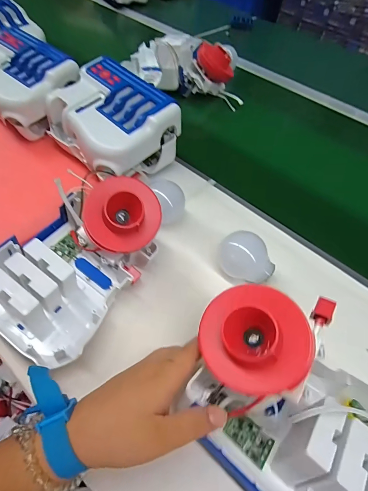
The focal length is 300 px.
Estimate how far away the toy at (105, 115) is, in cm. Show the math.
Edges: (47, 115), (181, 116)
Real span ≈ 20.7 cm
Span in pixels = √((181 − 47)² + (116 − 115)²) = 134 px
Depth = focal length × real span ÷ span in pixels = 300 × 20.7 ÷ 134 = 46.3 cm
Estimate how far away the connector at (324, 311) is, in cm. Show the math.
Edges: (329, 299), (317, 324)
Real span ≈ 2.5 cm
Span in pixels = √((329 − 317)² + (324 − 299)²) = 28 px
Depth = focal length × real span ÷ span in pixels = 300 × 2.5 ÷ 28 = 26.8 cm
